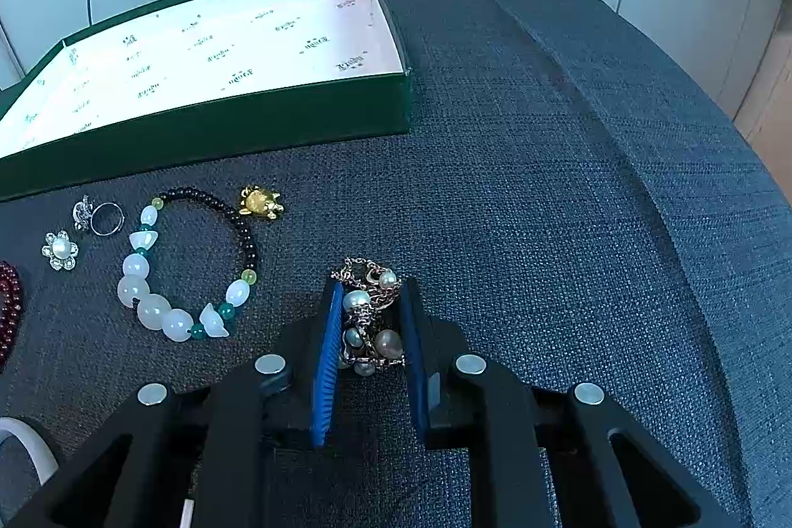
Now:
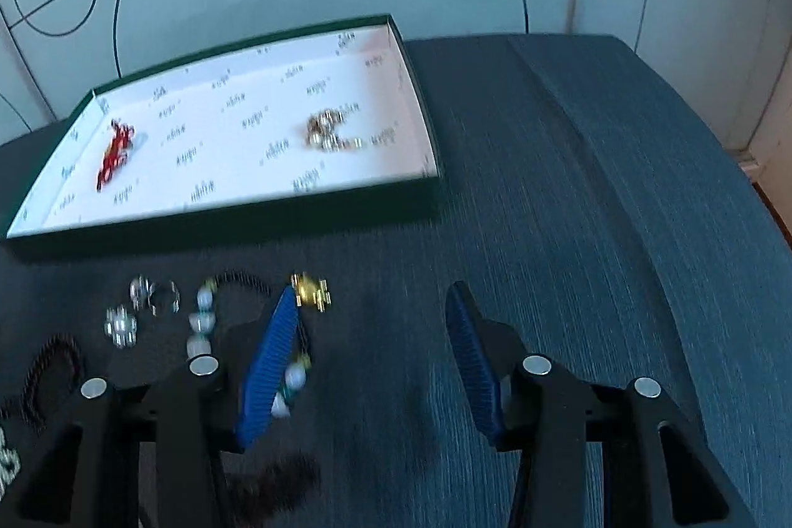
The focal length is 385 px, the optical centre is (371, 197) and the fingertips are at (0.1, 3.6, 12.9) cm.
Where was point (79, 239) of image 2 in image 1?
[31, 165]
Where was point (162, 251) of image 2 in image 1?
[114, 176]
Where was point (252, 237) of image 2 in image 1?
[205, 151]
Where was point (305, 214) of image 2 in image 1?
[261, 119]
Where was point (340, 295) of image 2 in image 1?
[294, 205]
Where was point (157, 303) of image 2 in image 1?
[100, 225]
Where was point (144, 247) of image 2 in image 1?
[96, 172]
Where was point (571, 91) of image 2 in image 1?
[548, 33]
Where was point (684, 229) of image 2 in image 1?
[674, 160]
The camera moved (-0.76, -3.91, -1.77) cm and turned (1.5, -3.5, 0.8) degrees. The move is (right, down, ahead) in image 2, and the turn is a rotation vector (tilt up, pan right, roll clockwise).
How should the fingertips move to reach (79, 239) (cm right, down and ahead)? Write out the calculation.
Match in image 1: (31, 165)
Lens distortion: too large to triangulate
Depth by eye ≈ 19.2 cm
Right of the camera ≈ -18.7 cm
Down from the camera ≈ 2.7 cm
From the fingertips = (right, down, depth) - fingertips = (-18.7, 2.7, 19.2) - (0.1, 3.6, 12.9) = (-18.8, -0.9, 6.3) cm
Would the fingertips close on that exact spot? no
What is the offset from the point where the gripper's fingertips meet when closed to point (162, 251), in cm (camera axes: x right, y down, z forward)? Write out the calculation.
Match in image 1: (114, 176)
Lens distortion: too large to triangulate
Depth by eye ≈ 20.7 cm
Right of the camera ≈ -12.7 cm
Down from the camera ≈ 3.3 cm
From the fingertips = (right, down, depth) - fingertips = (-12.7, 3.3, 20.7) - (0.1, 3.6, 12.9) = (-12.8, -0.3, 7.8) cm
Would the fingertips close on that exact spot? no
